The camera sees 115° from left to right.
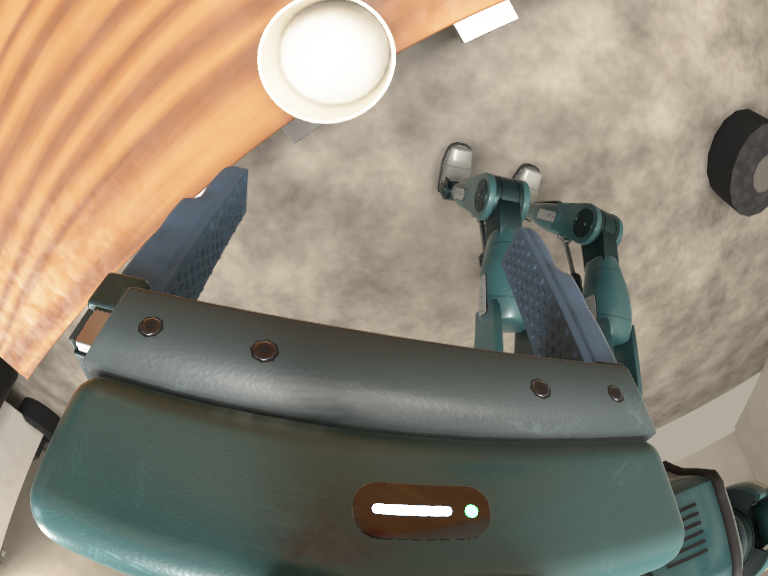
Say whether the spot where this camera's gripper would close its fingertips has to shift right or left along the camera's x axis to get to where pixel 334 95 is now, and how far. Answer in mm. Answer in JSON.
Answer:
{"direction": "left", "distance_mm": 43}

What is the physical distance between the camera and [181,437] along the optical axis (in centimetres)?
4.4

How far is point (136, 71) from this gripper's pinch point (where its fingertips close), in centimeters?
32.1

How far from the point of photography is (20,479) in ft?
6.513

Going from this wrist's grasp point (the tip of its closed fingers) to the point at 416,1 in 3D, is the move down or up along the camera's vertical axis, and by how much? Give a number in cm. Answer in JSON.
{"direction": "up", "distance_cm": 20.5}

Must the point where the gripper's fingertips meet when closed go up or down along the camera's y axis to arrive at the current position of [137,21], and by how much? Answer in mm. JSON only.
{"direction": "up", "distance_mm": 217}

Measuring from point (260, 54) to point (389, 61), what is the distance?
0.109m

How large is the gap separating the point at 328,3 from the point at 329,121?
108mm

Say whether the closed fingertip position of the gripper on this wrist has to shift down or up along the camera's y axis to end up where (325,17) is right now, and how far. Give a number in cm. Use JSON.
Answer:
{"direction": "up", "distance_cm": 19.3}

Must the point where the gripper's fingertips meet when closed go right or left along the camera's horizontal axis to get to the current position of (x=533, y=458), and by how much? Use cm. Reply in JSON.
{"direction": "right", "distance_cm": 2.4}

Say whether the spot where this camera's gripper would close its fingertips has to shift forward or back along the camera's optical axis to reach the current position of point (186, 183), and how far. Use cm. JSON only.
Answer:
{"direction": "forward", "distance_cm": 20.5}

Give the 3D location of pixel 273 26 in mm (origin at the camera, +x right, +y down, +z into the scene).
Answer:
(-80, -189, 224)

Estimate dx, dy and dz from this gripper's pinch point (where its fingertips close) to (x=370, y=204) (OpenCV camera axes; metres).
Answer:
(-0.047, -0.263, 1.165)

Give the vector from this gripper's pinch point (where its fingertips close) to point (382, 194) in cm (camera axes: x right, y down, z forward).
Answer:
(-0.5, -29.3, 114.0)

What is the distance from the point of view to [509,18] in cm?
64.4

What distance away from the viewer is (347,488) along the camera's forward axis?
45mm

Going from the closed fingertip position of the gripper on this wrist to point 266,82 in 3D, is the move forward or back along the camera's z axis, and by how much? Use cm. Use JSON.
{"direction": "forward", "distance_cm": 9.6}

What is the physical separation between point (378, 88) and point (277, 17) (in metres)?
0.099

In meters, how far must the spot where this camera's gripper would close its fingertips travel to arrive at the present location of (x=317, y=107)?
0.196

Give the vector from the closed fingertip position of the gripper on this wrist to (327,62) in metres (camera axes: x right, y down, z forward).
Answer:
(-0.048, -0.162, 0.133)
